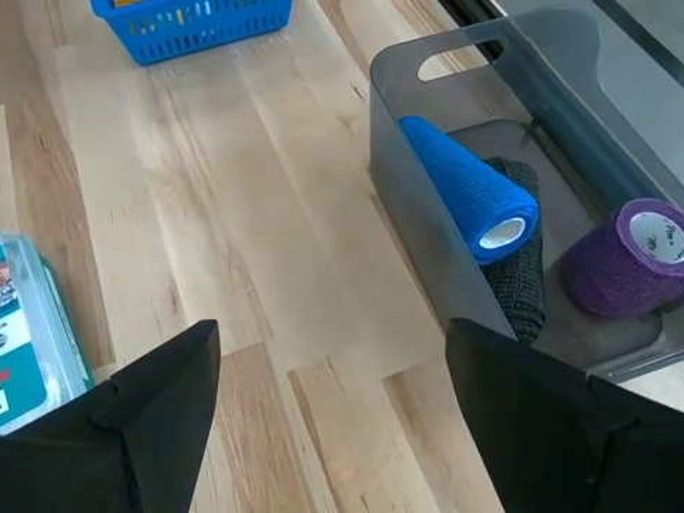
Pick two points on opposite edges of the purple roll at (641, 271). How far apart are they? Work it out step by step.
Actual size ≈ 5.2 cm
Edge pixels: (604, 224), (667, 303)
Apparent size = √((667 − 604)² + (303 − 224)²) = 101 px
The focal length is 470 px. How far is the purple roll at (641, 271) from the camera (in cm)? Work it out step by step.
Depth = focal length × actual size / apparent size = 470 × 5.2 / 101 = 24.2 cm
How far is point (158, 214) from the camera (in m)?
0.307
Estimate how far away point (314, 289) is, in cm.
28.0
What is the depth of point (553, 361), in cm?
8.2
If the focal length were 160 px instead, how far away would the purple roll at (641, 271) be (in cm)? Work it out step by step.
Depth = focal length × actual size / apparent size = 160 × 5.2 / 101 = 8.2 cm
